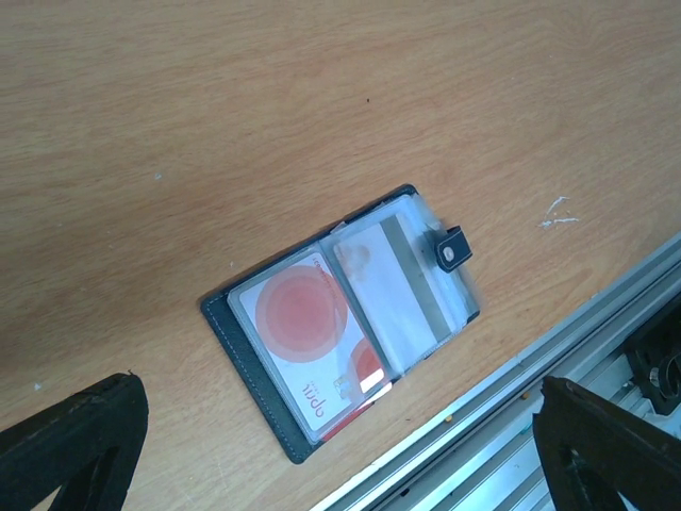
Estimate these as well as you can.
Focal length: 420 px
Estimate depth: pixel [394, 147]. About 0.285 metres from the camera.
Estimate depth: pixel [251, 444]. About 0.222 metres from the camera.
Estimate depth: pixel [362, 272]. About 0.250 metres from the camera.
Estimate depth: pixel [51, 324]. About 0.193 metres from the camera.
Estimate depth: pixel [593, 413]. About 0.073 metres from the camera.
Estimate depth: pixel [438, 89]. About 0.308 metres from the camera.
